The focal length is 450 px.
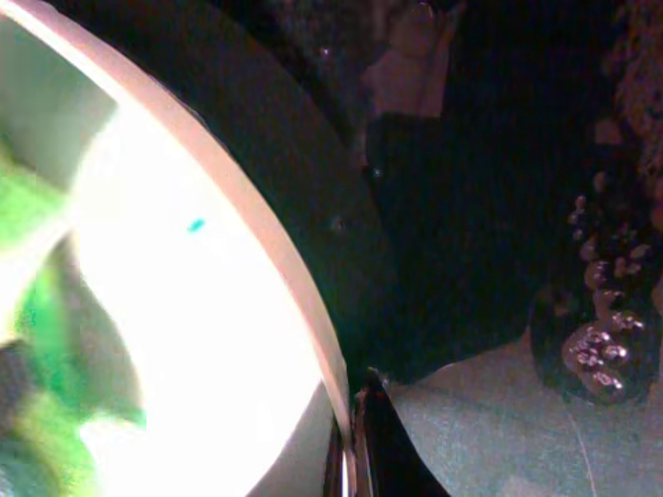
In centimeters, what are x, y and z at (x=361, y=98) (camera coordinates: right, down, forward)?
(0.5, -2.3, 6.9)

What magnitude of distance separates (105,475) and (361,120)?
139 mm

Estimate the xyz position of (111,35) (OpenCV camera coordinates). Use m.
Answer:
(-0.038, -0.037, 0.077)

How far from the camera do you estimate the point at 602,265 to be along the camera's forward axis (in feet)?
0.235

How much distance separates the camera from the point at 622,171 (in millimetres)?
64

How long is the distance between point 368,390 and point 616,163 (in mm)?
56

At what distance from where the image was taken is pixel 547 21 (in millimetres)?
59

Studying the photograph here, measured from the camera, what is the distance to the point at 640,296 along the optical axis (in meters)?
0.072

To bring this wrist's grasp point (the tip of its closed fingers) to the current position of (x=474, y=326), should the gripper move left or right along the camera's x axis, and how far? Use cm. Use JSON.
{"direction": "right", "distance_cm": 2.5}

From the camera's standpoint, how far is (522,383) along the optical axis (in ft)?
0.283

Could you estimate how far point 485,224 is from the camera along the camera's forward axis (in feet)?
0.244

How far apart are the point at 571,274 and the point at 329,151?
4.5 cm

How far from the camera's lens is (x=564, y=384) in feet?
0.277

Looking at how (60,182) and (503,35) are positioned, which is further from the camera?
(60,182)

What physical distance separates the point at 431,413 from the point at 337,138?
6.2cm

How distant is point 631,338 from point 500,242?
0.095ft

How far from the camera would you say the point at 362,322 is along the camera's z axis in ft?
0.288

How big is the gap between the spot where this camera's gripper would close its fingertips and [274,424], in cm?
2.1

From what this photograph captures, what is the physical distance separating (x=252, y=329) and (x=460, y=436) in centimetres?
5.1

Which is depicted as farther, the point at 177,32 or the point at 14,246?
the point at 14,246

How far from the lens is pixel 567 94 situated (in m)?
0.062

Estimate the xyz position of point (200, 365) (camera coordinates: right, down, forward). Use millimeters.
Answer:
(-31, 27, 106)

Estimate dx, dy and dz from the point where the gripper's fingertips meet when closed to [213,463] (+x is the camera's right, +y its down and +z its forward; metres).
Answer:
(-0.034, 0.024, 0.027)

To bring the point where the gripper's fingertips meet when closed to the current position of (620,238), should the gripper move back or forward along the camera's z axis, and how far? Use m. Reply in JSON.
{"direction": "back", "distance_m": 0.026}

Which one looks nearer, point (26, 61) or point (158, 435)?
point (26, 61)
